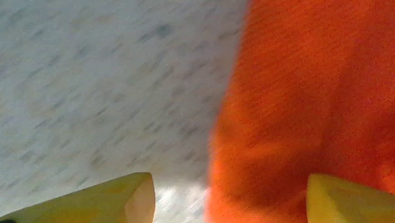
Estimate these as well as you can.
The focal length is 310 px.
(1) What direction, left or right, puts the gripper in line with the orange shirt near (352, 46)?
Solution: right
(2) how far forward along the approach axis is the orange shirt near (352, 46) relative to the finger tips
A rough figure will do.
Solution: 3 cm
